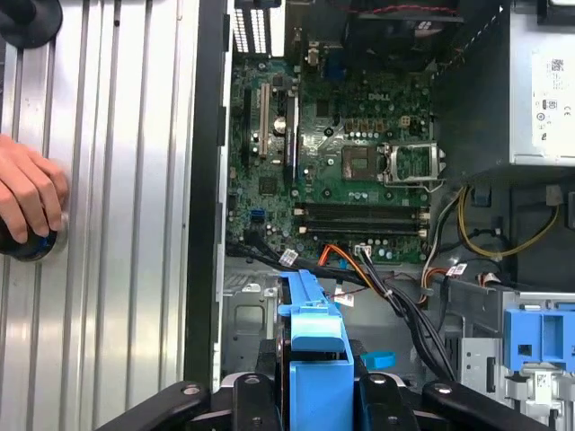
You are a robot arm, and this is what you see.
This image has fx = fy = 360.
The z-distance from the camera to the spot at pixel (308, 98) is 43 centimetres.
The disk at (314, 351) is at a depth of 12 centimetres.
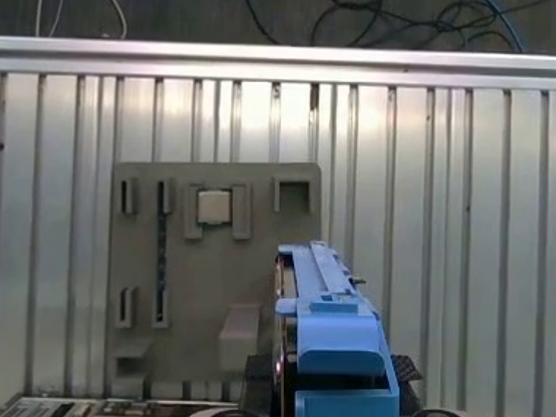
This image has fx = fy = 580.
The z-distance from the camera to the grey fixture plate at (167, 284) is 59 centimetres.
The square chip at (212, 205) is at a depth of 58 centimetres.
